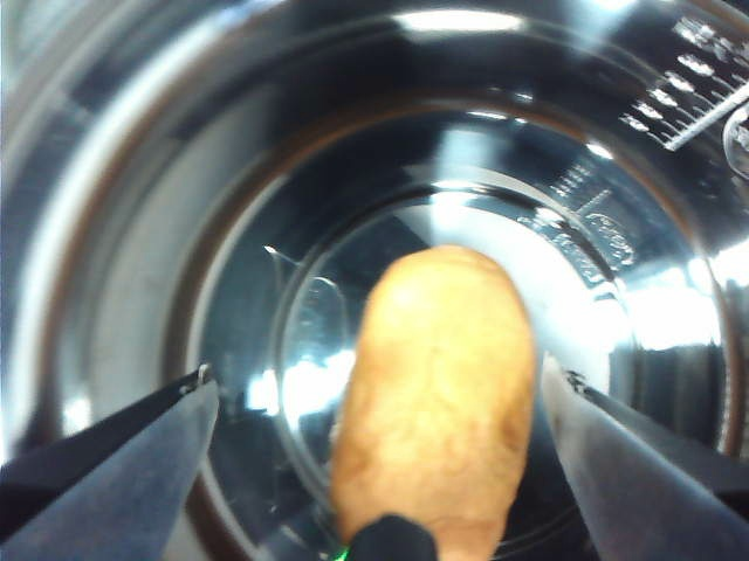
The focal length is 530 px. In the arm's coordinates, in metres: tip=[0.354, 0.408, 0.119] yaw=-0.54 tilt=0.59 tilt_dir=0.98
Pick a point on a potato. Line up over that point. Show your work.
Potato: pixel (433, 392)
Going straight down, the gripper lands at: (383, 380)
Error right in the picture ~ 0.012 m
Error up in the picture ~ -0.002 m
Picture right, in the arm's axes = (cos(yaw), sin(yaw)) = (cos(-0.54), sin(-0.54)) = (0.858, -0.514)
Picture up, in the arm's axes = (-sin(yaw), cos(yaw)) = (0.514, 0.858)
Move = error right * picture right + error up * picture up = 0.012 * (0.858, -0.514) + (-0.002) * (0.514, 0.858) = (0.009, -0.008) m
Target = tip + move = (0.354, 0.408) + (0.009, -0.008) = (0.363, 0.400) m
Length of the move = sqrt(0.009**2 + (-0.008)**2) = 0.012 m
Lined up before the move (within 0.02 m)? 0.012 < 0.02, so yes
